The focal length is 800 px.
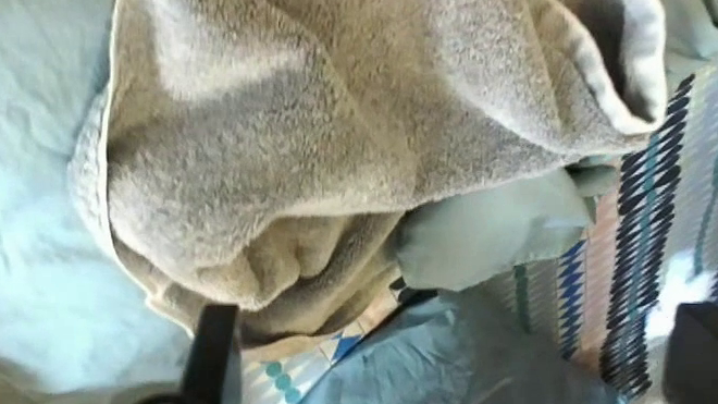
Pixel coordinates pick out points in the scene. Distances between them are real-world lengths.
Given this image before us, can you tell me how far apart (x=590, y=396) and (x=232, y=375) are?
3.881 feet

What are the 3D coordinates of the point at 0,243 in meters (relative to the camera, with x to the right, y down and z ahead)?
(-0.184, 0.021, 0.398)

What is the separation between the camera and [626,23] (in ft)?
1.533

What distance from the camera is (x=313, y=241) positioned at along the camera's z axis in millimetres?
531

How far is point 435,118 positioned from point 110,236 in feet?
0.660

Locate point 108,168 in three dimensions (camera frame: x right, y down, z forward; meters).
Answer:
(-0.119, -0.016, 0.373)

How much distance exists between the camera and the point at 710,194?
112.2 centimetres

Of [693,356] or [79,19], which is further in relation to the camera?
[79,19]

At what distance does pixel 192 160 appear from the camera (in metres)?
0.361

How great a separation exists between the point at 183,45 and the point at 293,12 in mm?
63

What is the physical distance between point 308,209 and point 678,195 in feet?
2.672

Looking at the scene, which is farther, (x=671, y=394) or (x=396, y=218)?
(x=396, y=218)

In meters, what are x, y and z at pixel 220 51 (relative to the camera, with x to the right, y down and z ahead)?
(-0.060, -0.064, 0.340)

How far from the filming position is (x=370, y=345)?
0.801 metres

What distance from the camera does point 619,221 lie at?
3.328 feet

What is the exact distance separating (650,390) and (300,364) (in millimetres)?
970

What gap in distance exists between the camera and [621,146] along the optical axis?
48.9 centimetres

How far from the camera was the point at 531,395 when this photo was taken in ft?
3.426

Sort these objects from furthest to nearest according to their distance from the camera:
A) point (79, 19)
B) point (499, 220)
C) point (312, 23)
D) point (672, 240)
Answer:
point (672, 240) > point (499, 220) > point (312, 23) > point (79, 19)

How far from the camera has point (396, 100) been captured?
0.457 m

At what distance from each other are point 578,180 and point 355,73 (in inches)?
8.88

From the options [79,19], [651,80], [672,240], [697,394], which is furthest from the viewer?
[672,240]

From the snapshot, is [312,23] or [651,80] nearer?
[312,23]
